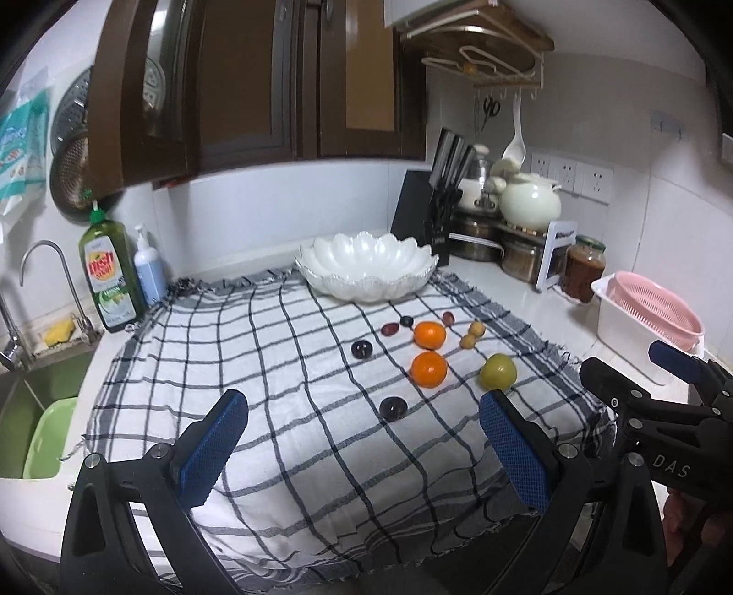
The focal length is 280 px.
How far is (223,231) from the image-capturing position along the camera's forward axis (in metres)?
0.56

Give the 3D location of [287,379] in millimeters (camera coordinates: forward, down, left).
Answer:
(342, 86, 95)

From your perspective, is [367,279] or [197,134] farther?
[197,134]

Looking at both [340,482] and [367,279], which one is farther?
[367,279]

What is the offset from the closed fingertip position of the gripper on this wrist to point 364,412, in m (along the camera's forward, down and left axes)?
(0.168, 0.078, -0.003)

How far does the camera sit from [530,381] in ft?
1.07

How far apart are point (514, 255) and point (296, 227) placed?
536mm

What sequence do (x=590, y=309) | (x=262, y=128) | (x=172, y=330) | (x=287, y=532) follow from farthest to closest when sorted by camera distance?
1. (x=262, y=128)
2. (x=590, y=309)
3. (x=172, y=330)
4. (x=287, y=532)

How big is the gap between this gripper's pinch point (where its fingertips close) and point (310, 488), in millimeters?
159

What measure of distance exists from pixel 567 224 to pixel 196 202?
0.83m

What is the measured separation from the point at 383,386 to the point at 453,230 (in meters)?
0.54

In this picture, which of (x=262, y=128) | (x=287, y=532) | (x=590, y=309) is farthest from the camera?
(x=262, y=128)

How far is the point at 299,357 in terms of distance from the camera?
0.38 metres

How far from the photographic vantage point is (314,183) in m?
0.62

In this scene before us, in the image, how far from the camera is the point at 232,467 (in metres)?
0.23

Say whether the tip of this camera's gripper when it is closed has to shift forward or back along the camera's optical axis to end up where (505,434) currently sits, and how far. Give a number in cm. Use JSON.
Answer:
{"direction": "back", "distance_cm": 4.6}

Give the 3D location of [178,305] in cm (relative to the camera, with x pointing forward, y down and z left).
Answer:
(49.2, -1.1, 38.0)

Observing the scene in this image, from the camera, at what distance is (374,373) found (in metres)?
0.35

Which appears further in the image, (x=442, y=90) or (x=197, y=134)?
(x=442, y=90)

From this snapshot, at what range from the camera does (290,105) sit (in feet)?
1.97

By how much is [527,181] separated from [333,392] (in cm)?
56.9

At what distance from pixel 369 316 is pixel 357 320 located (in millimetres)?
24

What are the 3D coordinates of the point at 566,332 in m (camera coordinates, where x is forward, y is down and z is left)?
(0.423, 0.040, -0.380)

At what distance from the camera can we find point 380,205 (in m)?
0.73

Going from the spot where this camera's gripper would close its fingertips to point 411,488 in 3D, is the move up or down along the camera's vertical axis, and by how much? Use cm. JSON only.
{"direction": "down", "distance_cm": 13.2}

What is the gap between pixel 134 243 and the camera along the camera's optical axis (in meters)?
0.44
